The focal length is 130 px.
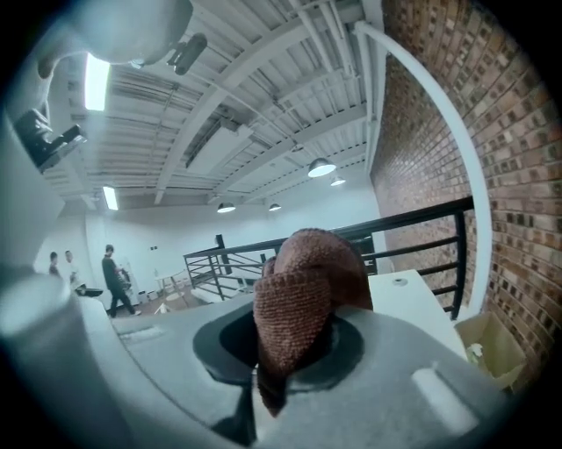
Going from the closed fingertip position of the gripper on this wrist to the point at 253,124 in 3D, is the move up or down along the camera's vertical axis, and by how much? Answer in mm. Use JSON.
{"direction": "up", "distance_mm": 1574}

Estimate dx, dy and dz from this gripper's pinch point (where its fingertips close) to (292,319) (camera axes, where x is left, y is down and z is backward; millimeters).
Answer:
(-13, -2, 43)

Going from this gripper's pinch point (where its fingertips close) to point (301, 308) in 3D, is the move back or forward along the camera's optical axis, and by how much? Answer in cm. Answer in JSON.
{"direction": "back", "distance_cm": 4.2}

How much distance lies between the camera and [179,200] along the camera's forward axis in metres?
3.79

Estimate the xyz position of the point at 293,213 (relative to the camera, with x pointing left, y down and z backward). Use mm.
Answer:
(-561, -607, -6508)

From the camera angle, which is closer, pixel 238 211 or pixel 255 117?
pixel 255 117

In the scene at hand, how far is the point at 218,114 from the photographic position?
61.12 inches

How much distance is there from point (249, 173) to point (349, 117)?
102.92 inches

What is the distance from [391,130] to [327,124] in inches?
47.50

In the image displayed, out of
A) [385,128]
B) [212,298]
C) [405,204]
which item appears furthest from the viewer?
[212,298]

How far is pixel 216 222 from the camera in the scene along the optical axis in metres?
4.81

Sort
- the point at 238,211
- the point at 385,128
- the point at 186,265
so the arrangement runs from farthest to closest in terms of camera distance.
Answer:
the point at 238,211 > the point at 186,265 > the point at 385,128

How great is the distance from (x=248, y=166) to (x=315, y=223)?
3947 mm

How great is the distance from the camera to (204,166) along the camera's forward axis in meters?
2.34

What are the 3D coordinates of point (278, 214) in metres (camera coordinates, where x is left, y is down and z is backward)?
(0.184, -0.591, -6.840)

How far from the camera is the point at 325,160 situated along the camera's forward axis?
2.03 meters

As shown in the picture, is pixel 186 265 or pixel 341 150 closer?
pixel 186 265

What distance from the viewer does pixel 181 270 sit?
11.468 ft

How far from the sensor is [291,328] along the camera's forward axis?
6.3 cm

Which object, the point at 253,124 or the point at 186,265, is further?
the point at 186,265

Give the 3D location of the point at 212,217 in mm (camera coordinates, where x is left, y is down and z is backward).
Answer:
(2642, -302, -4724)

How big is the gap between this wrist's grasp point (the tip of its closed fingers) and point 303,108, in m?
2.74

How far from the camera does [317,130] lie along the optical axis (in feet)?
7.45

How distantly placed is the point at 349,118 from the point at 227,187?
3.59m

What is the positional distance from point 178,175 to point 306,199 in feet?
16.50

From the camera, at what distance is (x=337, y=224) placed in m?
5.55

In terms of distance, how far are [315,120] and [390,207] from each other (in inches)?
109.63
